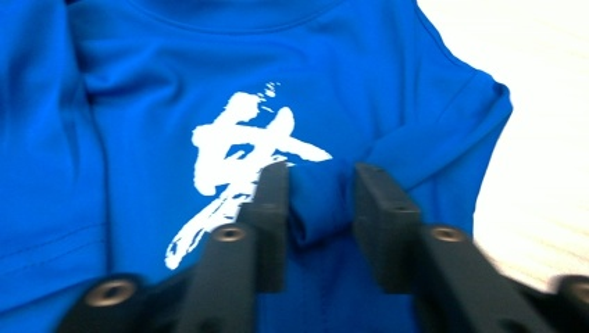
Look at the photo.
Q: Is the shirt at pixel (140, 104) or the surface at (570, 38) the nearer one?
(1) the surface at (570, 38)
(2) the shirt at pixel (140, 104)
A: 2
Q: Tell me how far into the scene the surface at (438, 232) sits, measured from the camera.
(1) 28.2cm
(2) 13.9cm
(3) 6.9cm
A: 3
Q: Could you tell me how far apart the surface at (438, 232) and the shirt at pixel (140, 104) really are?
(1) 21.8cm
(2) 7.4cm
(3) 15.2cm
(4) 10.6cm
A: 4
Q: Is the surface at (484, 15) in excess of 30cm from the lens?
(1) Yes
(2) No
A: 2
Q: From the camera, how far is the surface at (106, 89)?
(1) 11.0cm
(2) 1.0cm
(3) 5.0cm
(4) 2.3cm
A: 1
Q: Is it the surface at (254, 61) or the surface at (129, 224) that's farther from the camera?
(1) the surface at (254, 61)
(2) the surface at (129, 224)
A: 1
